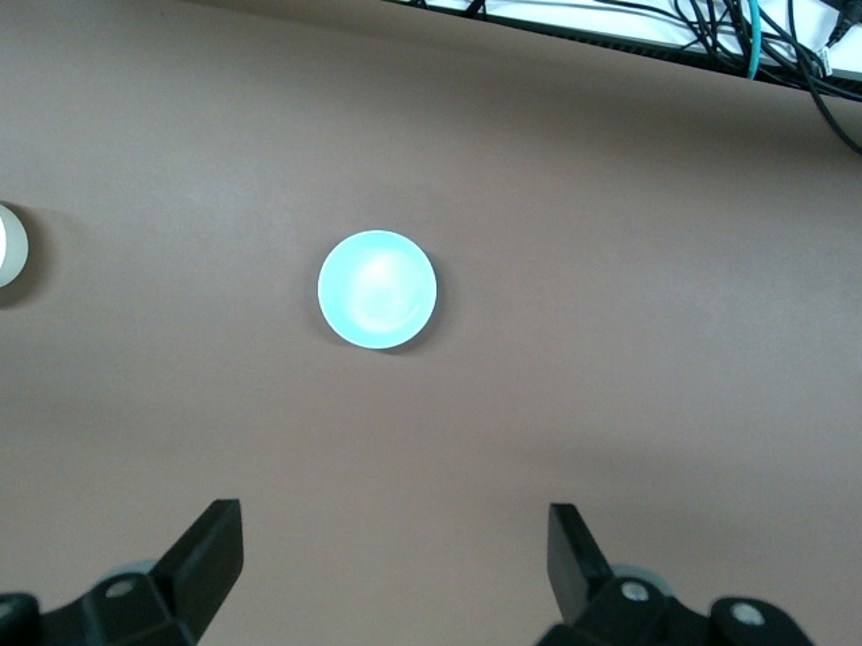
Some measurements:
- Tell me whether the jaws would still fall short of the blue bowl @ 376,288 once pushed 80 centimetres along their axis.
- Nope
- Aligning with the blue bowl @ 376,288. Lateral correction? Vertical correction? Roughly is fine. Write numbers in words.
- Left five centimetres / up five centimetres
